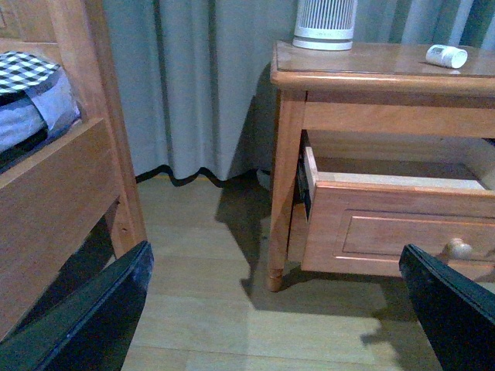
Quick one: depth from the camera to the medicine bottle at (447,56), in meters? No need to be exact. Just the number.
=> 0.46
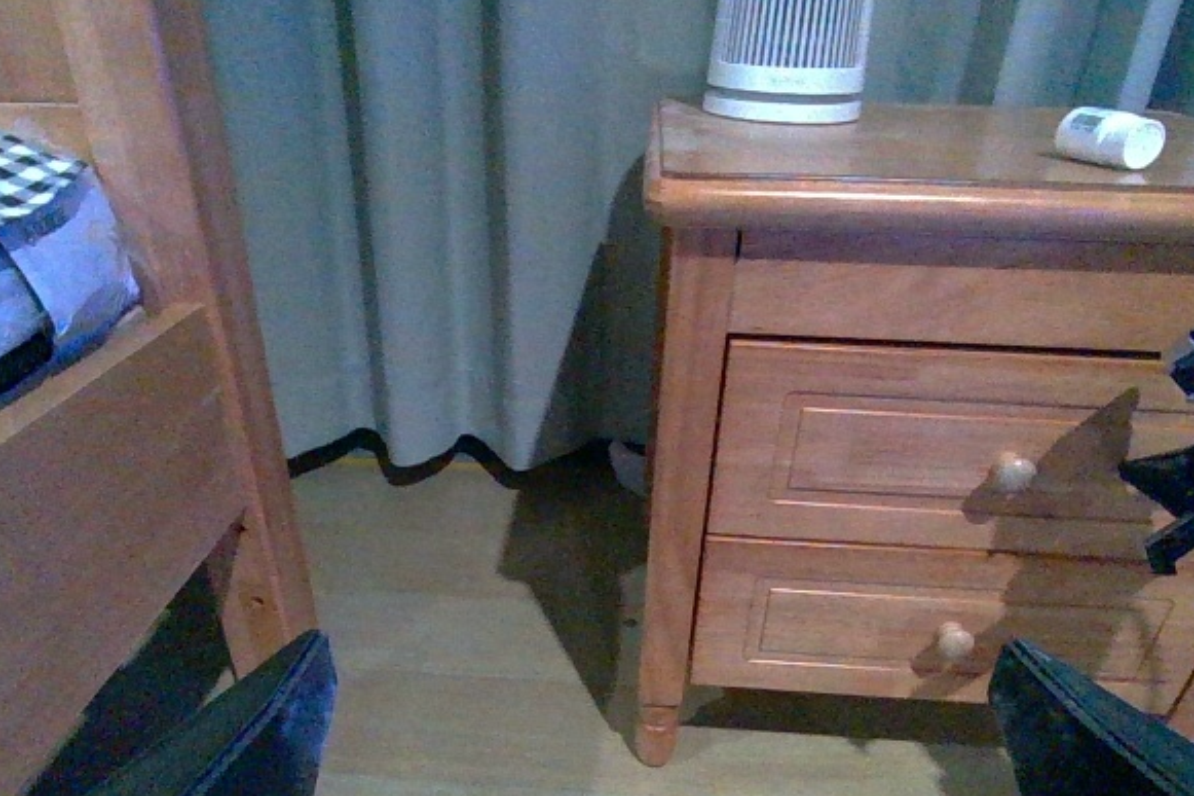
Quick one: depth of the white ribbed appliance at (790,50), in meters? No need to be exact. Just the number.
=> 0.61
